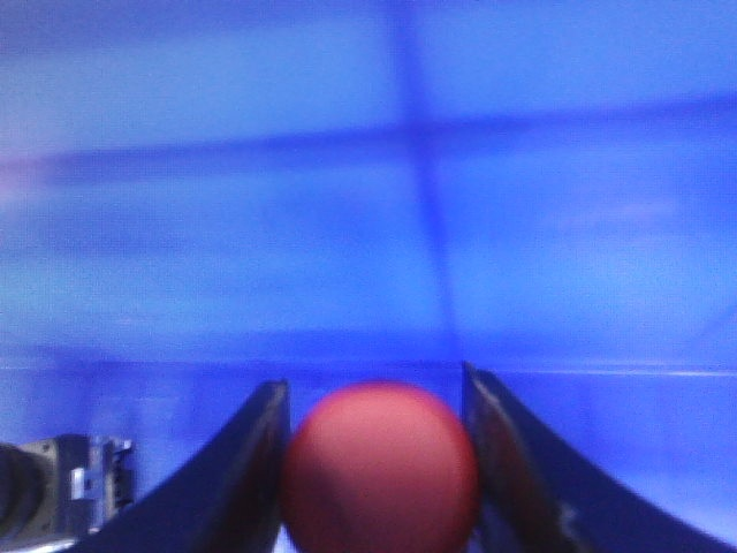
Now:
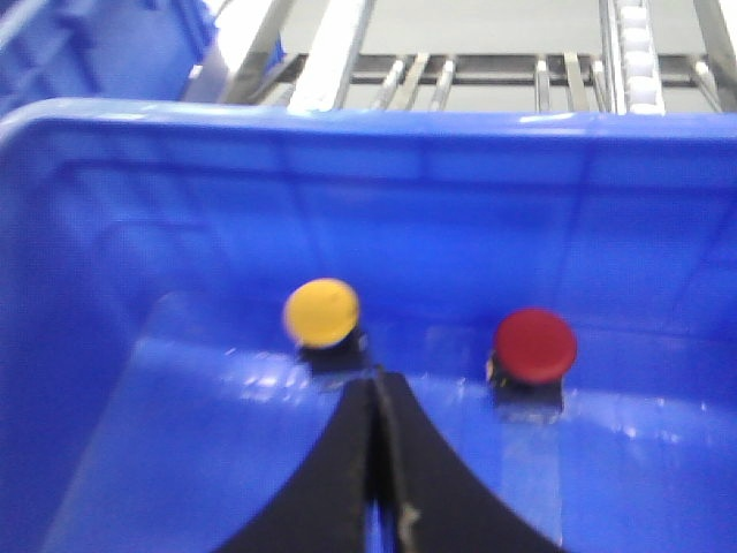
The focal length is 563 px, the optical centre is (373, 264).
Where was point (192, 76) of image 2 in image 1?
out of view
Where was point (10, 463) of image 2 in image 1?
out of view
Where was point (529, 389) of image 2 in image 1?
out of view
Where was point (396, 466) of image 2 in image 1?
on the gripper
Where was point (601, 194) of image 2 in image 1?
[489, 133]
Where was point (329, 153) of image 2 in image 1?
out of view
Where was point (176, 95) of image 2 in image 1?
out of view
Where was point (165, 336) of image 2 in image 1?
out of view
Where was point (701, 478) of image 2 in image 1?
out of view
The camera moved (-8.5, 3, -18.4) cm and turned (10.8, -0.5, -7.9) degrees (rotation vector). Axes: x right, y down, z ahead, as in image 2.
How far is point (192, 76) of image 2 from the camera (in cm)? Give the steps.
In image 1: out of view, so can't triangulate
Depth by eye ≈ 53.6 cm
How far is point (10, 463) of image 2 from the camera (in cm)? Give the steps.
In image 1: out of view, so can't triangulate
Depth by eye ≈ 28.0 cm
